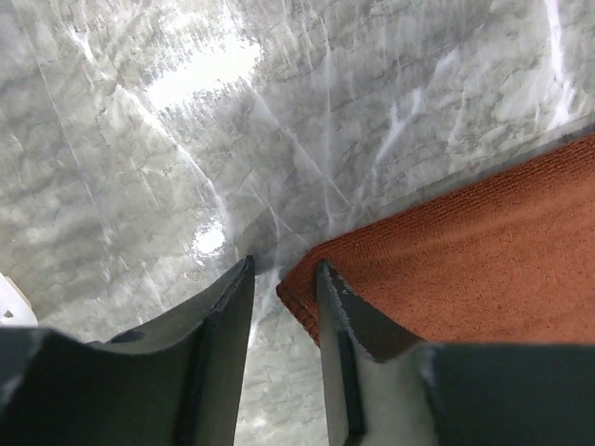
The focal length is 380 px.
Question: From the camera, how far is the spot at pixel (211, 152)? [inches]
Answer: Around 5.2 in

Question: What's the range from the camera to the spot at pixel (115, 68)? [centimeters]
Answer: Around 12.0 cm

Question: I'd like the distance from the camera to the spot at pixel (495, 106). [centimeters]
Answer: Around 12.6 cm

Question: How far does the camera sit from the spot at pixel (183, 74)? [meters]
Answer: Around 0.121 m

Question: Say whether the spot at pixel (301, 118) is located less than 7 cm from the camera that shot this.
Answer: No

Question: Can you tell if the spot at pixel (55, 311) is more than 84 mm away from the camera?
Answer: Yes

